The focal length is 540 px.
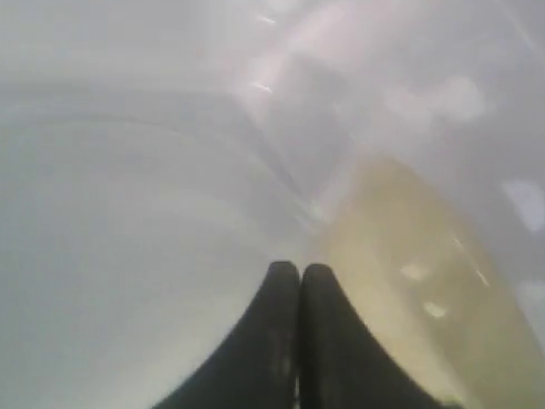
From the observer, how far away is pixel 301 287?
105mm

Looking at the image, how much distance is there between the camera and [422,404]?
0.07 metres

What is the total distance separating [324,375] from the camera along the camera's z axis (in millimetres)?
78

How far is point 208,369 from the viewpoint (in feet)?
0.26

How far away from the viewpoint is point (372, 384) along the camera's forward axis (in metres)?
0.07

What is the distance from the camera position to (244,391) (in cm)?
7.3

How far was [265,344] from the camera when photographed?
85 millimetres
